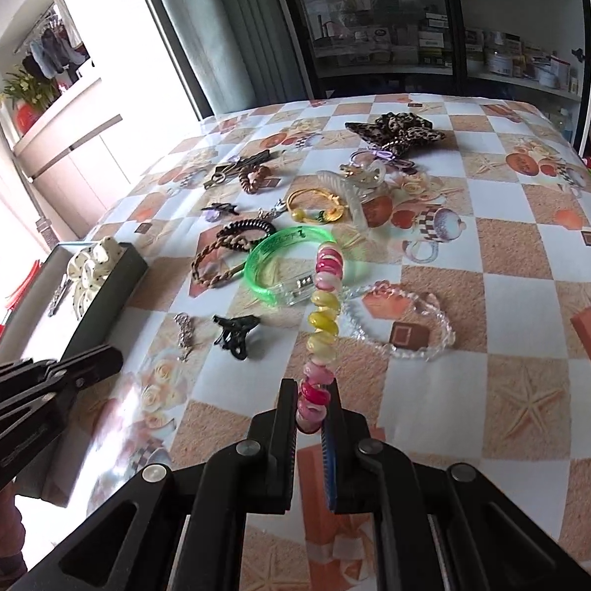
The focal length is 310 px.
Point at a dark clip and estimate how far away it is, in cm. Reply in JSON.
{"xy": [235, 328], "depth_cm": 20.5}
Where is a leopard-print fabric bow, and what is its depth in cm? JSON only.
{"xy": [397, 133], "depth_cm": 30.1}
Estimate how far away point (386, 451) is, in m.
0.07
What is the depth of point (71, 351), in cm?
21.9
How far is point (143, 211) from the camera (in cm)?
38.3
